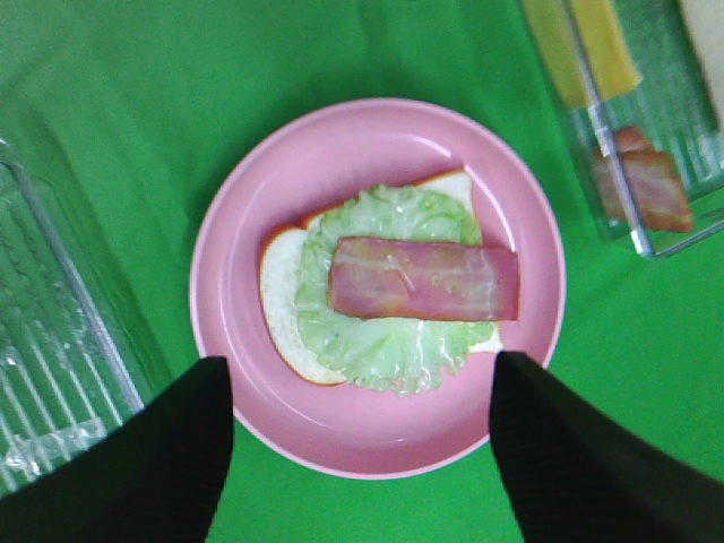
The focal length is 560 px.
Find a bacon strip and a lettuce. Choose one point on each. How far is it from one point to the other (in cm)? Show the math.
Bacon strip: pixel (380, 277), depth ≈ 30.9 cm
Lettuce: pixel (401, 355), depth ≈ 32.2 cm
Offset across the image ≈ 4.7 cm
Depth offset = 32.2 − 30.9 = 1.3 cm
Distance = √(offset across the image² + depth offset²) = √(4.7² + 1.3²) = 4.9 cm
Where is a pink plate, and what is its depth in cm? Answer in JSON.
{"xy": [345, 430], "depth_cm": 33.6}
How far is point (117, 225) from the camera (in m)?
0.312
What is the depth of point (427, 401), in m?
0.349
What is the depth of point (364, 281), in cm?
30.8
